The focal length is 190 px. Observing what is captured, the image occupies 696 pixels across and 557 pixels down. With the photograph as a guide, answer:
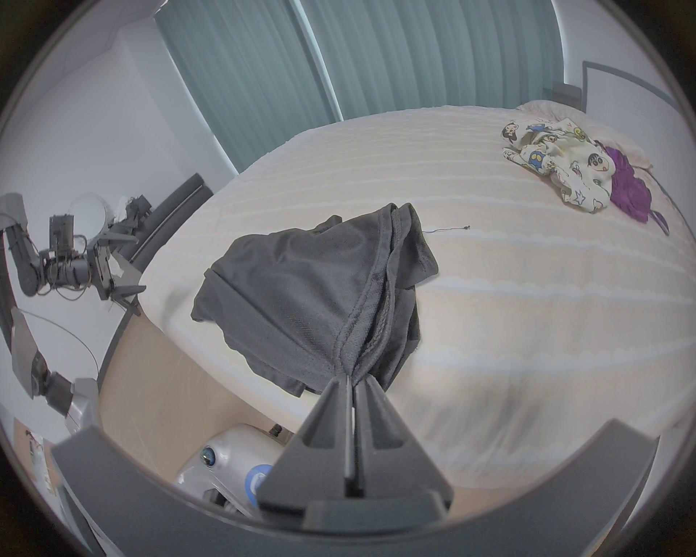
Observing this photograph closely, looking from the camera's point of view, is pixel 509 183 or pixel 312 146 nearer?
pixel 509 183

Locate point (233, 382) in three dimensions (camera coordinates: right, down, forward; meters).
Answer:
(-0.133, 0.121, 0.183)

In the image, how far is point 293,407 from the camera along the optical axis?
0.489 feet

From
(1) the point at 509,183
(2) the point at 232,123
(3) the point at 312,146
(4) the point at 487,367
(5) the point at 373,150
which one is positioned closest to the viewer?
(4) the point at 487,367

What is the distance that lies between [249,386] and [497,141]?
0.718 metres

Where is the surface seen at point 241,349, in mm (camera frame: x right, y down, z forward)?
(-109, 73, 171)

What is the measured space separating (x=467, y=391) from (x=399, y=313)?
0.270ft

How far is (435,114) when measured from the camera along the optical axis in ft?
2.139

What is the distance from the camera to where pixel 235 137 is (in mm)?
1604

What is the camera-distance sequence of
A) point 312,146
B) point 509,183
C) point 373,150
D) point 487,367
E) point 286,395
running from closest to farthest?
1. point 487,367
2. point 286,395
3. point 509,183
4. point 373,150
5. point 312,146

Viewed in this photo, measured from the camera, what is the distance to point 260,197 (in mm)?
485

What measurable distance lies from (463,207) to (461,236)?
0.212 feet

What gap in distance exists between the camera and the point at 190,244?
467 mm

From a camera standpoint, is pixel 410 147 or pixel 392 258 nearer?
pixel 392 258

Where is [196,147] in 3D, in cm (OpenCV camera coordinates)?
(-168.2, -146.6, 146.3)

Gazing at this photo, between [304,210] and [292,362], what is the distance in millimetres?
291

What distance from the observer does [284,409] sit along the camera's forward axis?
15.3cm

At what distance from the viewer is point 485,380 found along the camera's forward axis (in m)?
0.114

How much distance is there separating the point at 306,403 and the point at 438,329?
0.435ft

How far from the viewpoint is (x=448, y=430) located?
103 millimetres

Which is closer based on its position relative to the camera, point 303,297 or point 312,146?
point 303,297

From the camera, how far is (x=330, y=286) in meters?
0.163

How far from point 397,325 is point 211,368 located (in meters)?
0.241
